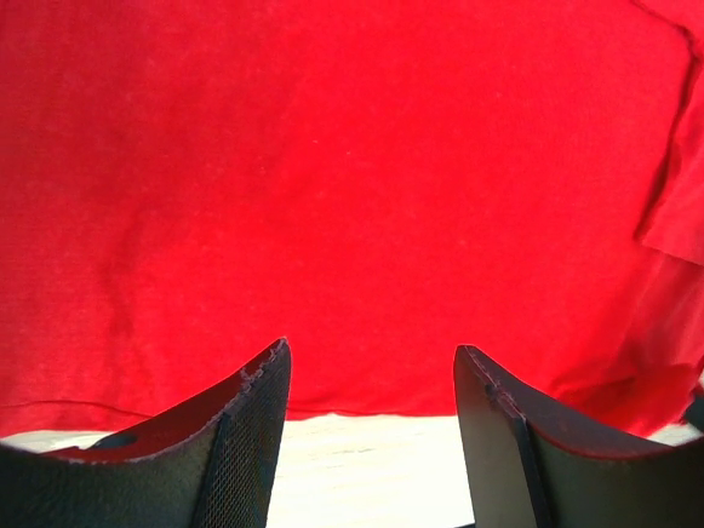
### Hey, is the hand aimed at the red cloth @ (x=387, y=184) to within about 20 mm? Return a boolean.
false

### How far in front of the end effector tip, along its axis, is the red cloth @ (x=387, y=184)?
about 123 mm

